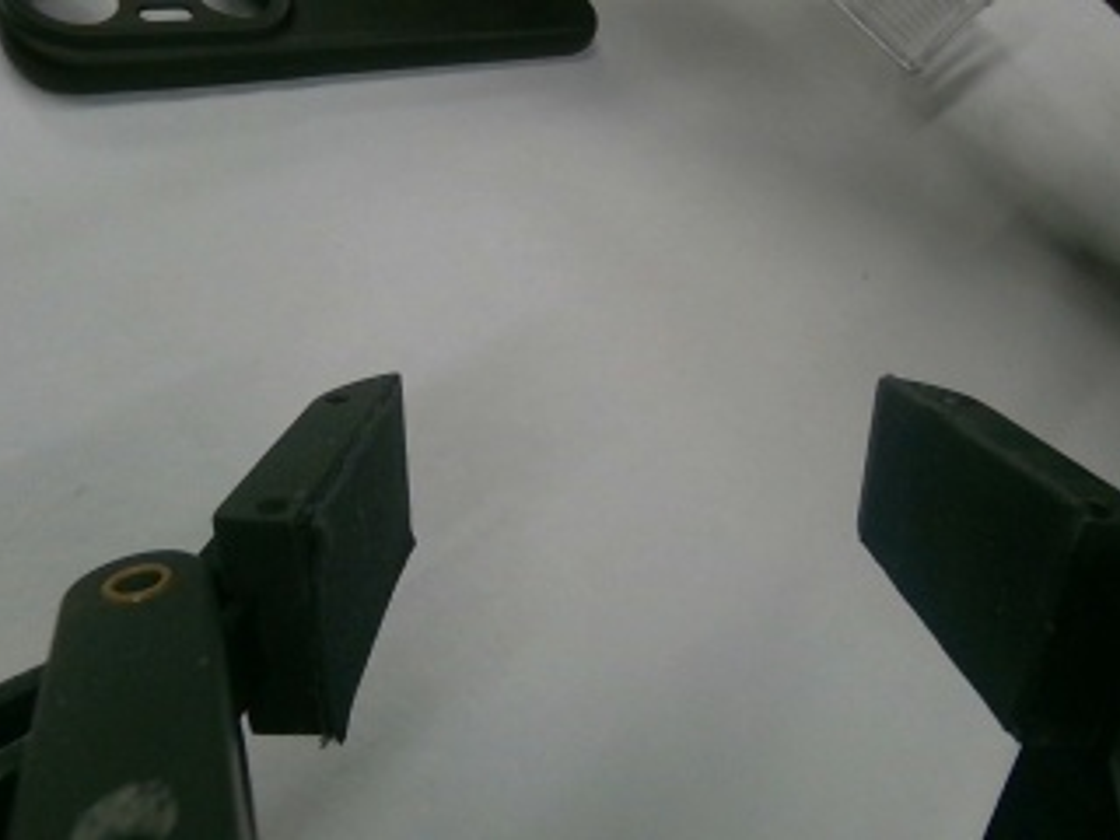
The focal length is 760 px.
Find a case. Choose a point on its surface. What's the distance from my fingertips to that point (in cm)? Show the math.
Where the fingertips would meet: at (629, 463), depth ~ 11.2 cm
Case: at (292, 36), depth ~ 19.1 cm
Ahead = object depth - fingertip depth = 19.1 - 11.2 = 7.9 cm
Right of the fingertips ~ -7.8 cm
Down from the fingertips ~ -10.4 cm
Straight-line distance = sqrt(ahead**2 + right**2 + down**2) = sqrt(7.9**2 + (-7.8)**2 + (-10.4)**2) = 15.2 cm
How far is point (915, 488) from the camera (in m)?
0.095
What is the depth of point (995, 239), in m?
0.293
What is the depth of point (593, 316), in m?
0.201
